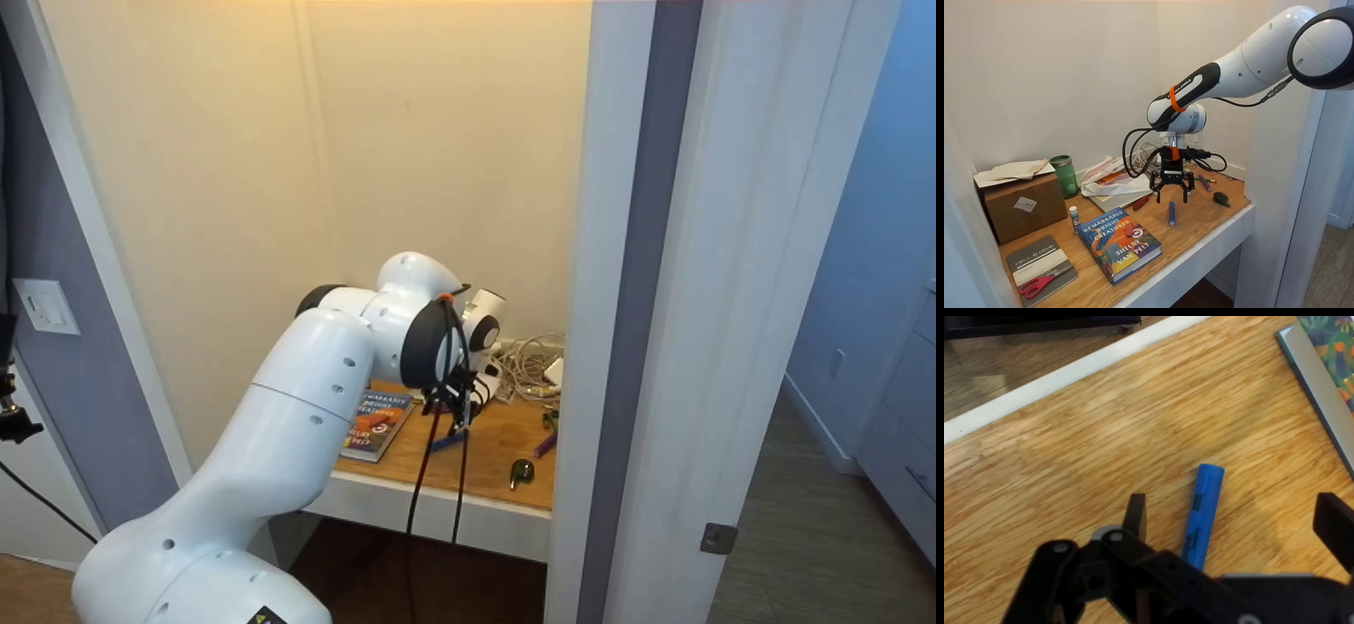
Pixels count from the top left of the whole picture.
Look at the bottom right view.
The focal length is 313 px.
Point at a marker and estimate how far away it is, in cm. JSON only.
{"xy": [1203, 514], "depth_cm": 20.5}
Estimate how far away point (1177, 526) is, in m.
0.220
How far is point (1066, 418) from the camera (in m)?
0.217
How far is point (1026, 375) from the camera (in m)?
0.968
